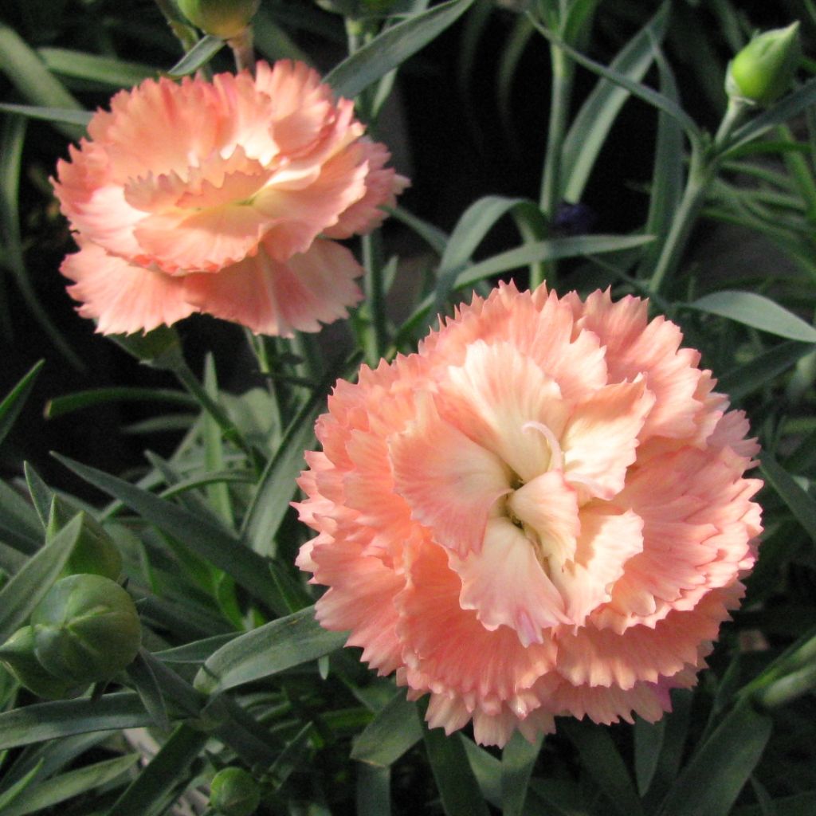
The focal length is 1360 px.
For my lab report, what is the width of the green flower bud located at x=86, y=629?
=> 1 cm
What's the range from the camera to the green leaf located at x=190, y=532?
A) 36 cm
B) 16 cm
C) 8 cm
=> B)
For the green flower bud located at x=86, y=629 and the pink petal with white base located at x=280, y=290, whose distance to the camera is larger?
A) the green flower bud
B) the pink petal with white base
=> B)
